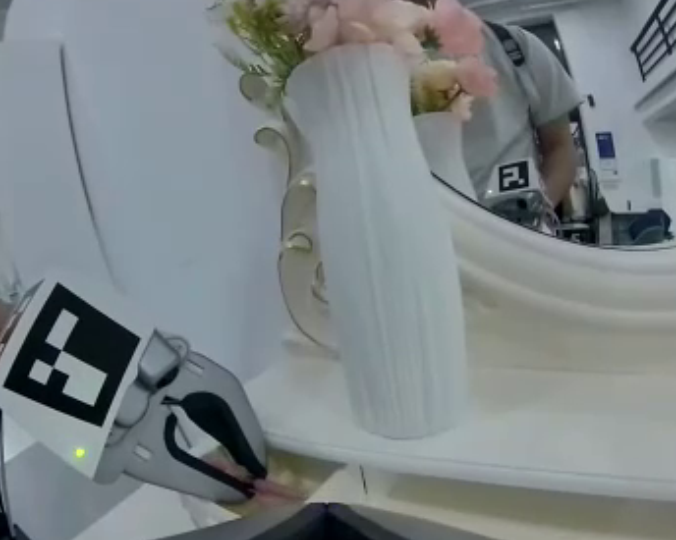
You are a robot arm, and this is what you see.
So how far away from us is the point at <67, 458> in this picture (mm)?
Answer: 89 millimeters
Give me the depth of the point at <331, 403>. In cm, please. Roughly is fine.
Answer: 24 centimeters
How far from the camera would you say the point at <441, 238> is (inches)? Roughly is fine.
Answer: 7 inches
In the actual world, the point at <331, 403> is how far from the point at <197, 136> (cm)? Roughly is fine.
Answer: 43 centimeters
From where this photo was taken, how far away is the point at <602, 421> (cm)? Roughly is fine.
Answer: 14 centimeters
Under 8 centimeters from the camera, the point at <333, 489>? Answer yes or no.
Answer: no
